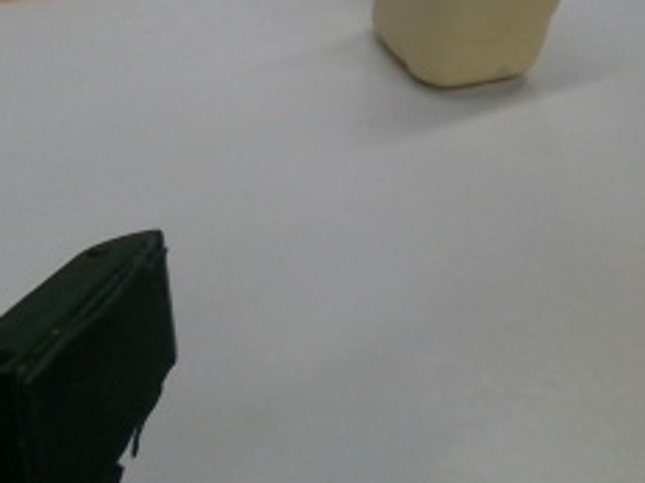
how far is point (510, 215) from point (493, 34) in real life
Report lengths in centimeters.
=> about 10.0 cm
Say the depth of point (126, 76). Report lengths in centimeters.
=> about 30.8 cm
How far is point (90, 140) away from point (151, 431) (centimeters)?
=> about 14.3 cm
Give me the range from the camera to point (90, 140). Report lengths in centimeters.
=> about 27.3 cm
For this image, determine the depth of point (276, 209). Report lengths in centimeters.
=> about 25.4 cm
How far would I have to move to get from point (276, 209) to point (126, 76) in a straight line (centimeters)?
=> about 11.9 cm
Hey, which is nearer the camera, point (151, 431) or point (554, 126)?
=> point (151, 431)
